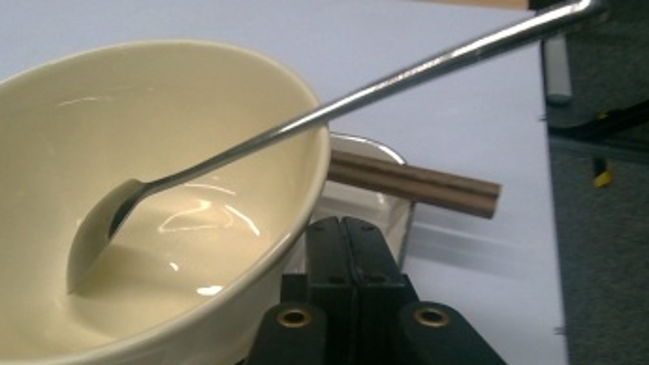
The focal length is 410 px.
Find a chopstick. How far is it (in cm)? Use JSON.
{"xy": [458, 192], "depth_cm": 15.5}
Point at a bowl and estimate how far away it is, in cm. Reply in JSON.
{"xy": [123, 111], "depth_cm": 16.5}
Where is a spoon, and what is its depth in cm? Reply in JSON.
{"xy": [100, 224], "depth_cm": 15.8}
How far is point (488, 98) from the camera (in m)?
0.23
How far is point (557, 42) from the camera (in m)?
1.43
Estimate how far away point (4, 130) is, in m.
0.15
